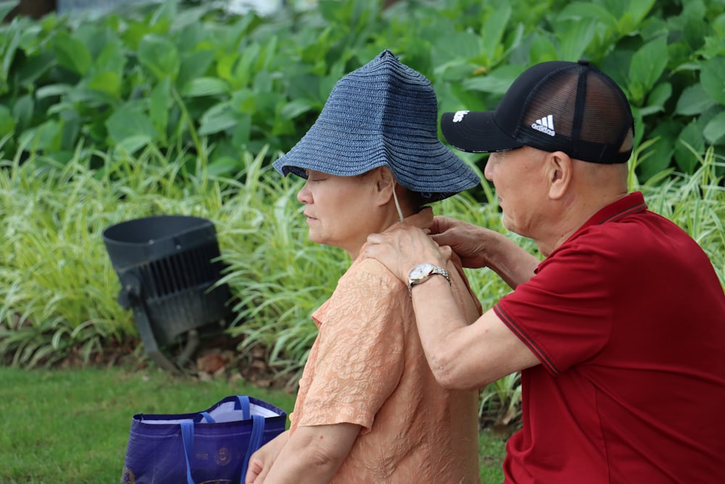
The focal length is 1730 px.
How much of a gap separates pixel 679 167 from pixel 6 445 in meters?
4.19

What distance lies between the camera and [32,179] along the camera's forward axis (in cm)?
1231

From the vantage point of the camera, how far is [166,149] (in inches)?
507

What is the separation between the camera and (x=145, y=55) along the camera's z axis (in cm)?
1323

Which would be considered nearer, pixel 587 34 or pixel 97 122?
pixel 587 34

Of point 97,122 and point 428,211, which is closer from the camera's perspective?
point 428,211

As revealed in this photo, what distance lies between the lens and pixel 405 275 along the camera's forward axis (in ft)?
14.1

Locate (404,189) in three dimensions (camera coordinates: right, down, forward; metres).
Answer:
(0.11, -0.14, 4.75)

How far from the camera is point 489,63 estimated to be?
1082 centimetres

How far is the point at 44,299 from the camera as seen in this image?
35.2 feet

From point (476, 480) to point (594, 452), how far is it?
3.24ft

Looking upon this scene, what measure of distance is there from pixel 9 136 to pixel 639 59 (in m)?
5.57

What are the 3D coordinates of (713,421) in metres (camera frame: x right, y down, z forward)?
(0.80, 0.41, 3.95)

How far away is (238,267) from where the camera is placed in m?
10.3

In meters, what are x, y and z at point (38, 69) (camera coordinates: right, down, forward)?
(-2.80, -1.49, 14.95)

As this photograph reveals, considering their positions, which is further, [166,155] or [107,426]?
[166,155]

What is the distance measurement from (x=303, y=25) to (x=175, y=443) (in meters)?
14.0

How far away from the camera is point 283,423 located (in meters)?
5.52

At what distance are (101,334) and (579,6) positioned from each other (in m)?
3.64

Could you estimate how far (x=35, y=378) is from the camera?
9.98 meters

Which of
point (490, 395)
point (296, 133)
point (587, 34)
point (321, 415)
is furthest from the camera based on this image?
point (296, 133)

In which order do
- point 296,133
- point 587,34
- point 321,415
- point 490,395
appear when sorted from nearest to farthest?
point 321,415 → point 490,395 → point 587,34 → point 296,133

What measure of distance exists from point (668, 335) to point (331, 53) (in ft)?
29.6
